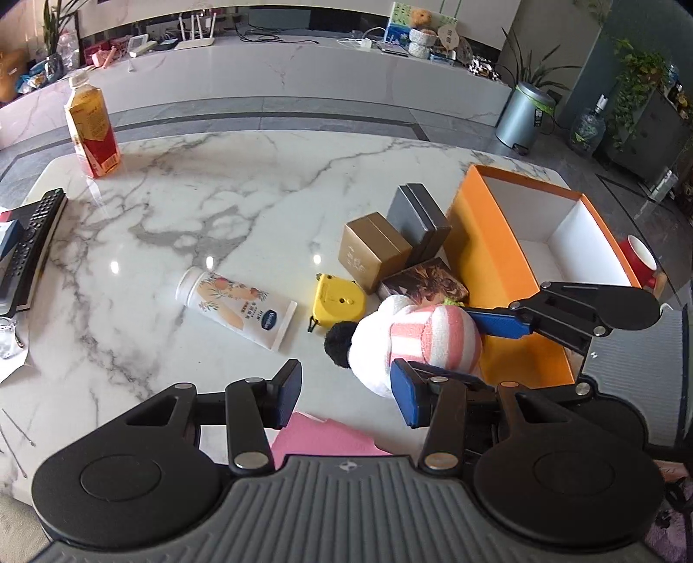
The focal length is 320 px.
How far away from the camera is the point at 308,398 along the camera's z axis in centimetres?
27.3

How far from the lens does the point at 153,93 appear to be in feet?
4.04

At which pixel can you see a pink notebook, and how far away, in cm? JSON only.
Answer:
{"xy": [325, 438], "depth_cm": 23.5}

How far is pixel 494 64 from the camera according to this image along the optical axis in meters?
1.53

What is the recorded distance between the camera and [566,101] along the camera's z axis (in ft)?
5.81

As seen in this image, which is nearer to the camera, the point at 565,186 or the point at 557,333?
the point at 557,333

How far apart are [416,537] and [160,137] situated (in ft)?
2.06

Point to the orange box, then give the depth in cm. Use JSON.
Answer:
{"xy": [489, 260], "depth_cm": 30.6}

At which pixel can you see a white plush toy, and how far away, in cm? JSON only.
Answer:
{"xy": [411, 338], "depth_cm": 19.9}

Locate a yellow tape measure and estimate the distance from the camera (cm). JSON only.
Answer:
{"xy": [338, 299], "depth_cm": 31.3}

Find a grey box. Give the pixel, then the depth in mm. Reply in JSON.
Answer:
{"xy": [420, 217], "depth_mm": 322}

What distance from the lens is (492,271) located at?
0.30 metres

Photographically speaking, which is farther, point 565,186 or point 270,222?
point 565,186

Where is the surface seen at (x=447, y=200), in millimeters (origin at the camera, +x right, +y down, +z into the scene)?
(155, -138, 472)

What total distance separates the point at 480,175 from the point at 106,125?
0.53 m

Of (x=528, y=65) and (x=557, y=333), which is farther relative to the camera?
(x=528, y=65)

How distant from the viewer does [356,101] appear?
5.050 ft

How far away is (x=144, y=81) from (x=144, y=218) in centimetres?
148.4

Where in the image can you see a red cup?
[639, 260]

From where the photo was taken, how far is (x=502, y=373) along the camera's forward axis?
281 mm

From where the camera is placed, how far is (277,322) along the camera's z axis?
11.90 inches

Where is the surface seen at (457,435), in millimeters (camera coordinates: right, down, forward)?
(27, 35, 70)

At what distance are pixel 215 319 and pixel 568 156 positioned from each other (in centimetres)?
253.7
